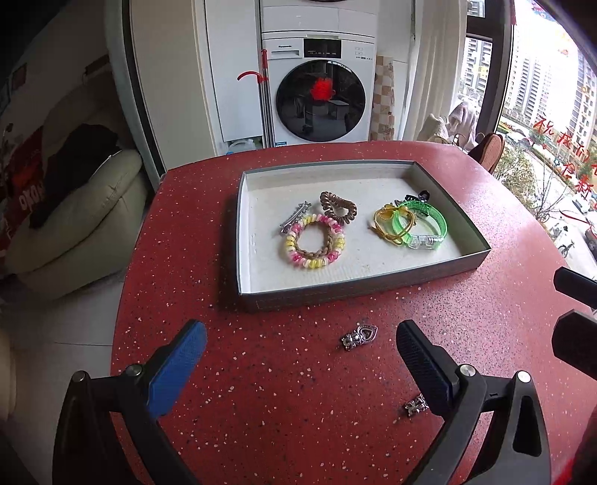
Prompt: Measured from the camera, is the surface at (402, 407) farther than the surface at (491, 236)? (Y/N)
Response: N.

Prompt: Measured from the camera, is the surface at (146, 221) farther than the surface at (297, 291)? (Y/N)
Response: Y.

Prompt: Measured from the camera, is the surface at (460, 253) farther than the surface at (436, 306)? (Y/N)
Response: Y.

Prompt: Estimate the distance between the camera and the surface at (150, 299). I need it in cm. A rough figure will do. Write numbers in words.
Response: Twenty-two centimetres.

Prompt: Any idea how far the surface at (436, 306) is from the surface at (146, 221)? I need it in cm. A rough figure will do. Write numbers in words.
Response: Forty-two centimetres.

Prompt: So how far is the surface at (297, 291) from the surface at (460, 253)? I need it in cm. A rough figure will do. Write numbers in words.
Response: Twenty-two centimetres.

Prompt: how far the surface at (491, 236) from the surface at (402, 407)
I need it in cm. A rough figure will do. Write numbers in words.
Response: Thirty centimetres.

